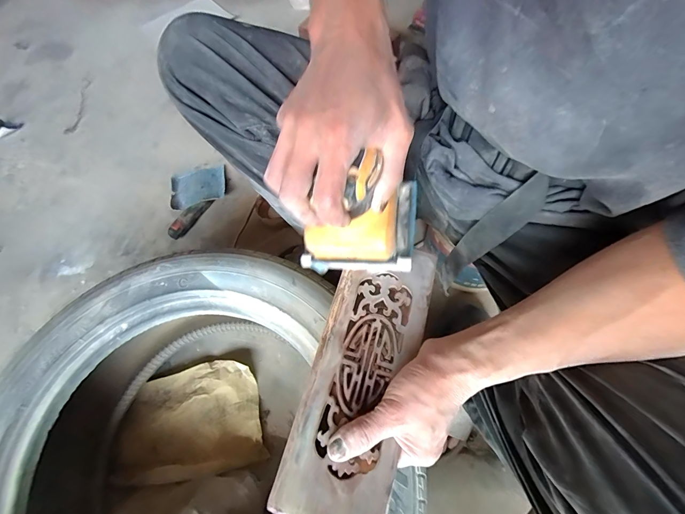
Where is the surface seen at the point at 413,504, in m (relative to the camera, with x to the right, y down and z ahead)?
(0.080, 0.277, 0.376)

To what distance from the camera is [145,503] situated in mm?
532

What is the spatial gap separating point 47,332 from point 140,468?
0.957ft

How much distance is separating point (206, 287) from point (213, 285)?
0.011m

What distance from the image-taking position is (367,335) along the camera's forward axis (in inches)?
12.78

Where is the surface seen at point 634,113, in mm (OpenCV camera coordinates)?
(183, -90, 210)

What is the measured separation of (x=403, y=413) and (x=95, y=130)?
111.9 cm

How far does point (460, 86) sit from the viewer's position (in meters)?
0.283

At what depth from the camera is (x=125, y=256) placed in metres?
0.774

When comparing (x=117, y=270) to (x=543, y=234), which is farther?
(x=117, y=270)

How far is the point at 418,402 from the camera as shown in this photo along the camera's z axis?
266mm

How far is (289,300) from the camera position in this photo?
0.476 m

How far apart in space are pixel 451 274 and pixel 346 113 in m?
0.274

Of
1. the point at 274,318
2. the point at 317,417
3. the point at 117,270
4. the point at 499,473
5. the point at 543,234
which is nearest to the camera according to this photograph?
the point at 317,417

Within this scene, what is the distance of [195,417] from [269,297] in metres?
0.310

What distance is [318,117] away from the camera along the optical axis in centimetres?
22.7

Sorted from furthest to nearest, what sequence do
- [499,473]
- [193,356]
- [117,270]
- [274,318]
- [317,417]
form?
[117,270], [193,356], [499,473], [274,318], [317,417]

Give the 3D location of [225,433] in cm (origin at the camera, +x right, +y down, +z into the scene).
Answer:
(-20.6, 31.1, 59.1)

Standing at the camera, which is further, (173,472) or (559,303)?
(173,472)

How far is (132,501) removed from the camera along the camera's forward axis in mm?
536

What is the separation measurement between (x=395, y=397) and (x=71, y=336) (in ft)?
1.547

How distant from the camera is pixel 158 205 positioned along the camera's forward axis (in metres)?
0.817

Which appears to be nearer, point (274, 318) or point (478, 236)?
point (478, 236)
